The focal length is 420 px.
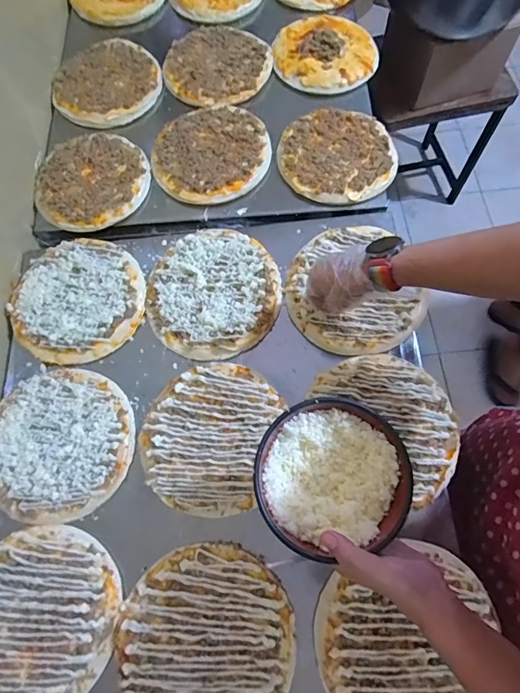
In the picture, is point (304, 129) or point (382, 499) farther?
point (304, 129)

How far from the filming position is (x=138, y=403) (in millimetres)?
610

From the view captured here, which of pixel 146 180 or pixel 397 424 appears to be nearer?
pixel 397 424

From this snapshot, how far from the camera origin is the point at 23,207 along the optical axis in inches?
29.18

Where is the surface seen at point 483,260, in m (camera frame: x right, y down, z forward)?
(0.208, -0.080, 0.381)

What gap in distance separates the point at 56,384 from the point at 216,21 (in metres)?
0.80

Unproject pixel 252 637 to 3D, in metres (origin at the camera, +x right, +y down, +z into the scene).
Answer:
(-0.008, 0.329, 0.474)

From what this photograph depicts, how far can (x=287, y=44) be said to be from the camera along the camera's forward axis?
82.5cm

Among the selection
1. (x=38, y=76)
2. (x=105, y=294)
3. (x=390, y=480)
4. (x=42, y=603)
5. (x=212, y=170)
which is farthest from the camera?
(x=38, y=76)

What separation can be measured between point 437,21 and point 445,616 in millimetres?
1140

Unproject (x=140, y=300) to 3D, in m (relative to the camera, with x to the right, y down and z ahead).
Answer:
(-0.182, -0.070, 0.645)

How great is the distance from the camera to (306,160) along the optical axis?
70.7cm

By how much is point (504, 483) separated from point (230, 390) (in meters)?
0.37

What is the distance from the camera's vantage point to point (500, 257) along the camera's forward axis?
0.37 meters

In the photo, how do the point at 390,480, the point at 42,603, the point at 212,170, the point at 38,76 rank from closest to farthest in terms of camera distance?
the point at 390,480 < the point at 42,603 < the point at 212,170 < the point at 38,76

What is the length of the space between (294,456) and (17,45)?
88.0cm

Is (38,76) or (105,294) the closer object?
(105,294)

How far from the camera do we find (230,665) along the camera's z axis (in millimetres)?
469

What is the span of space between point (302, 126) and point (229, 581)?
71.6 cm

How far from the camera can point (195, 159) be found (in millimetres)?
734

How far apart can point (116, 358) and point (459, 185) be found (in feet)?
4.64

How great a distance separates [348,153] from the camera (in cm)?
71.2

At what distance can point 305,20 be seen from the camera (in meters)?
0.86
